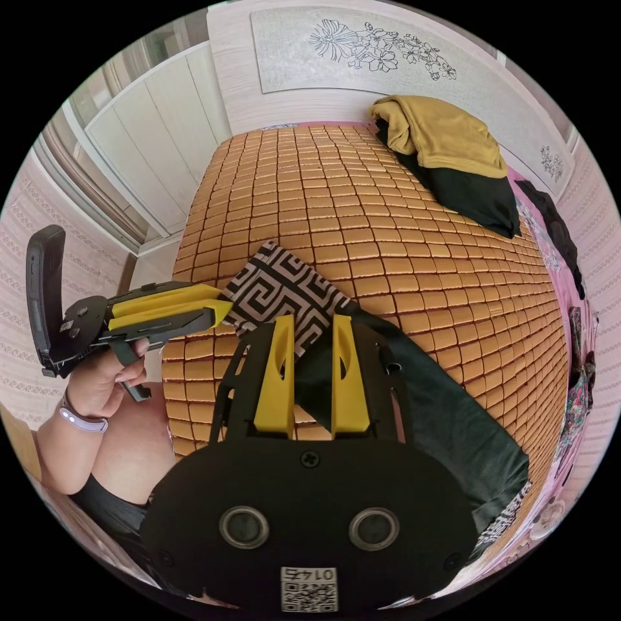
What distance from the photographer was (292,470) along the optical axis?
0.041m

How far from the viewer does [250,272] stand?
178 millimetres

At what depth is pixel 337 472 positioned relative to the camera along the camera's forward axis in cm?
4.0

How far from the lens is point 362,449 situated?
1.80 inches

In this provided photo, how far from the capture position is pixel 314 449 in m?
0.047

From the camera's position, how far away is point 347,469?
41mm

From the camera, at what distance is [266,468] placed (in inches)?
1.62
